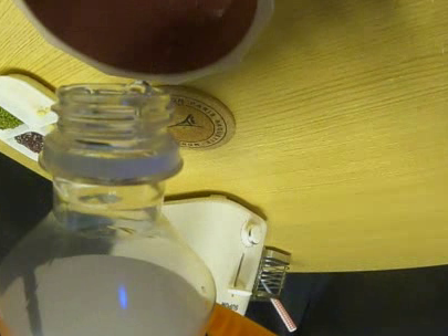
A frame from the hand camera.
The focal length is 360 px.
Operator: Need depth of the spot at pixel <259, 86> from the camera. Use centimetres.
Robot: 27.2 cm
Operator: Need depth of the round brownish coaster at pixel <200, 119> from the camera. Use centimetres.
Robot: 31.3 cm
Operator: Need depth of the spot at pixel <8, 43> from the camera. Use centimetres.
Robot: 25.7 cm
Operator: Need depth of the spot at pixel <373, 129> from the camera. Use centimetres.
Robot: 29.2 cm
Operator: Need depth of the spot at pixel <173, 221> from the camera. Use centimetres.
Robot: 42.7 cm
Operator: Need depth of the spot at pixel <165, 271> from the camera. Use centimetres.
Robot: 9.2 cm
